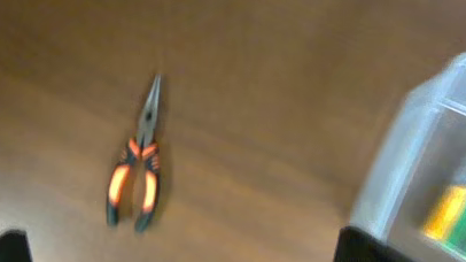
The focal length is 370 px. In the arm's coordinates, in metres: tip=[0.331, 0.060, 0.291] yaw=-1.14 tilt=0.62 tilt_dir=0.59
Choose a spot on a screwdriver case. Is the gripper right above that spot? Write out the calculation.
Screwdriver case: at (453, 206)
Where the gripper would land: (217, 192)
Offset right in the image ~ 0.232 m
Offset up in the image ~ -0.010 m
Image right, in the arm's axes = (cos(yaw), sin(yaw)) = (cos(-1.14), sin(-1.14)) = (0.418, -0.909)
Image up, in the arm's axes = (-sin(yaw), cos(yaw)) = (0.909, 0.418)
Move = offset right * image right + offset up * image up = 0.232 * (0.418, -0.909) + (-0.010) * (0.909, 0.418) = (0.088, -0.215) m
Goal = tip + move = (0.331, 0.060) + (0.088, -0.215) = (0.419, -0.155) m
Distance to move = sqrt(0.088**2 + (-0.215)**2) = 0.232 m
Lined up (within 0.02 m)? 0.232 >= 0.02, so no
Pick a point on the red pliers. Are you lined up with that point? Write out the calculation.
Red pliers: at (142, 149)
Where the gripper would land: (217, 192)
Offset right in the image ~ -0.080 m
Offset up in the image ~ 0.044 m
Image right, in the arm's axes = (cos(yaw), sin(yaw)) = (cos(-1.14), sin(-1.14)) = (0.418, -0.909)
Image up, in the arm's axes = (-sin(yaw), cos(yaw)) = (0.909, 0.418)
Move = offset right * image right + offset up * image up = -0.080 * (0.418, -0.909) + 0.044 * (0.909, 0.418) = (0.007, 0.091) m
Goal = tip + move = (0.331, 0.060) + (0.007, 0.091) = (0.338, 0.151) m
Distance to move = sqrt(0.007**2 + 0.091**2) = 0.091 m
Lined up (within 0.02 m)? 0.091 >= 0.02, so no
